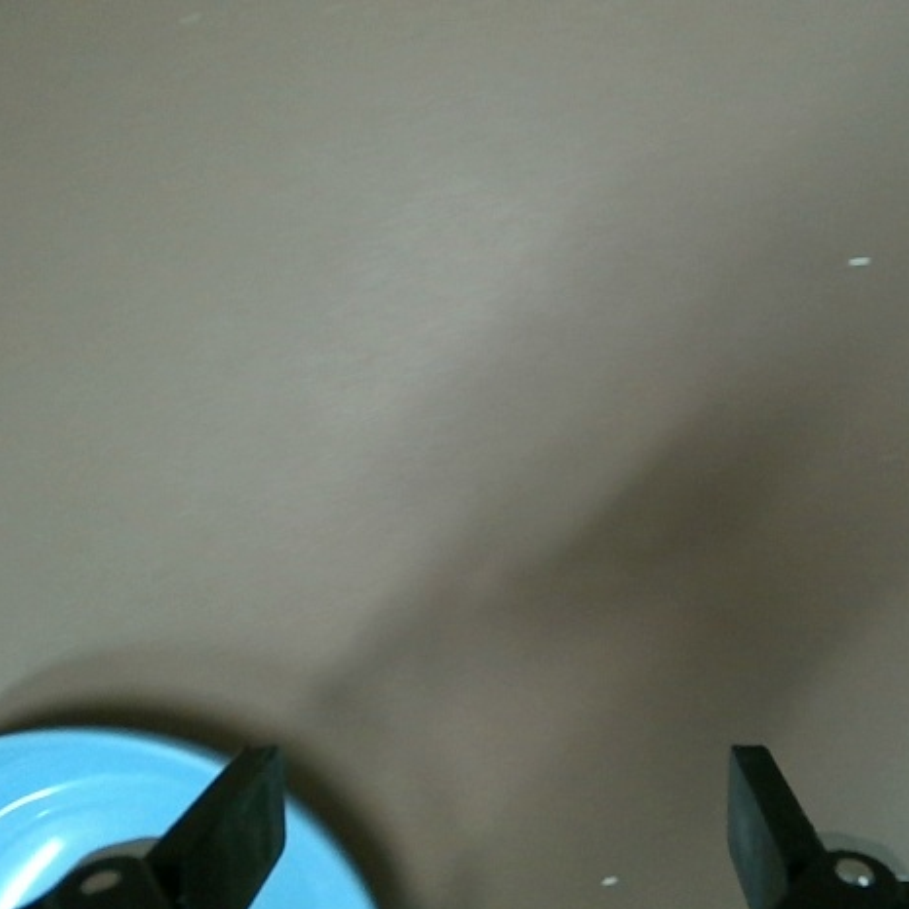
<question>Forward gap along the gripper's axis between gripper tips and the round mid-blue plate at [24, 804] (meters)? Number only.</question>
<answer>0.088</answer>
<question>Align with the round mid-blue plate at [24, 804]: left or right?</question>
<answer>left</answer>
